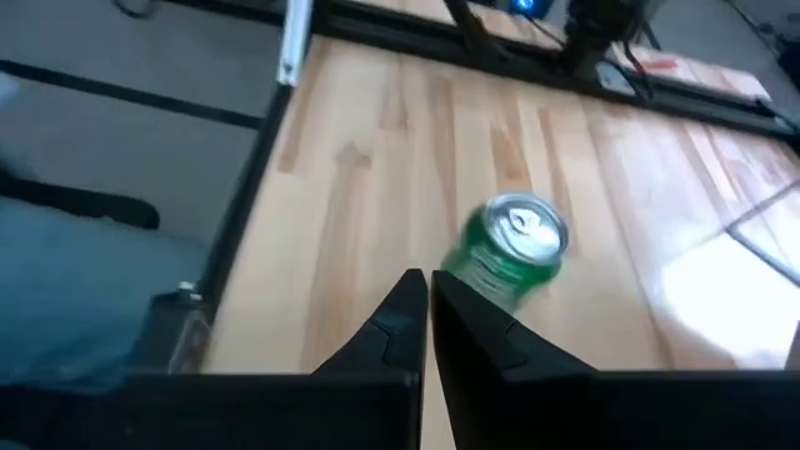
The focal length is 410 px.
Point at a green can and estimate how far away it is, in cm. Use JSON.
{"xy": [504, 260], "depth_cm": 23.6}
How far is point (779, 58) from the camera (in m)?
2.843
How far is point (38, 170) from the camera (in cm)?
120.6
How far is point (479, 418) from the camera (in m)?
0.066
